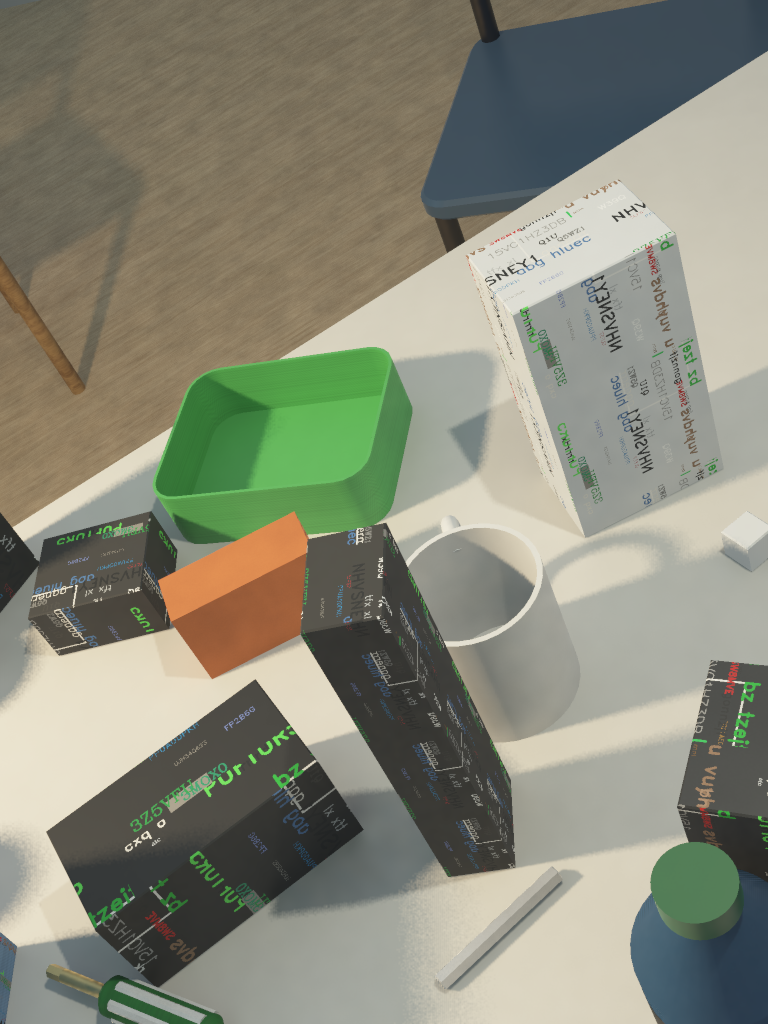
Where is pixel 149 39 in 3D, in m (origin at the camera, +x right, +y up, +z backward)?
(-0.618, 1.246, -3.486)

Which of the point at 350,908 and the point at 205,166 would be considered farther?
the point at 205,166

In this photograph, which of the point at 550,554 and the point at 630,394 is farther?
the point at 550,554

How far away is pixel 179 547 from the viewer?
2.952ft

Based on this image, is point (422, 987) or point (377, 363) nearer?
point (422, 987)

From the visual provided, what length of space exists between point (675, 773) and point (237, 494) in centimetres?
33.4

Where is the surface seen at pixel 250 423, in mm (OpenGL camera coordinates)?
(-97, 64, -960)

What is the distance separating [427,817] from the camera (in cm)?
62.6

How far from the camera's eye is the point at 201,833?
2.130 feet

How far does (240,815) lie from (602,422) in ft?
0.948

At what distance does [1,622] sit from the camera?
90.7cm

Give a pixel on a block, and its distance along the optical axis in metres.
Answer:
(241, 596), 0.775 metres

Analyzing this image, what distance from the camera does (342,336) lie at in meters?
0.999

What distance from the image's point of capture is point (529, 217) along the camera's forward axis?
102.4cm

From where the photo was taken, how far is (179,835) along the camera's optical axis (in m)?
0.653

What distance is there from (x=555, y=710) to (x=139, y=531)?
308 millimetres

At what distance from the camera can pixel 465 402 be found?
905 mm

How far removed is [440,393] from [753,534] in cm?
27.1
